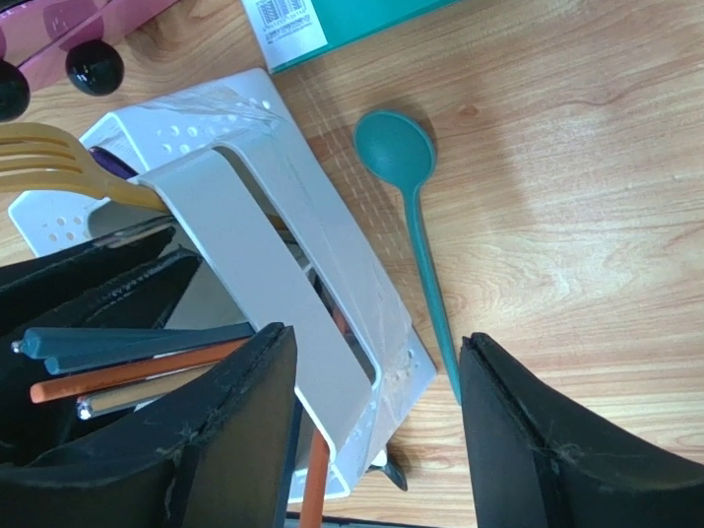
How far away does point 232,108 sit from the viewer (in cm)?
30.1

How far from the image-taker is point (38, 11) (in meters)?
0.26

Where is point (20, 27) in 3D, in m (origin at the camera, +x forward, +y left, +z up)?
(0.272, 0.140, 0.100)

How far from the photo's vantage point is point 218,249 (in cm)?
22.1

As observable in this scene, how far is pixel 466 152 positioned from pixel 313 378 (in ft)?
0.45

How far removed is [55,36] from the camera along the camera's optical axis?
0.31 meters

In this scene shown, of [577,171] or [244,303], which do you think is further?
[577,171]

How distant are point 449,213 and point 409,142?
1.71 inches

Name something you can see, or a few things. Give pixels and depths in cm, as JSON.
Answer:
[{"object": "teal spoon", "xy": [415, 228], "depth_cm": 33.0}, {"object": "caddy", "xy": [244, 249], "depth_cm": 23.1}]

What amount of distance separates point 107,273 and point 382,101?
0.522 feet

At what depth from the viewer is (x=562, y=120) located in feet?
0.90

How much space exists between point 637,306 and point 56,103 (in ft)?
1.29

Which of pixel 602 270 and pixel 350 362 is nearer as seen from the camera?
pixel 350 362

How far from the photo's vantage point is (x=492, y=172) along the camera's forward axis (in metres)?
0.30

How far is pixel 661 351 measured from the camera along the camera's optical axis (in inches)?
11.59

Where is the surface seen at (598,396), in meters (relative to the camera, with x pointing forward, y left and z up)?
(0.322, -0.128, -0.068)

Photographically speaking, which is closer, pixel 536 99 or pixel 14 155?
pixel 14 155

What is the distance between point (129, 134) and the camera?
0.27m
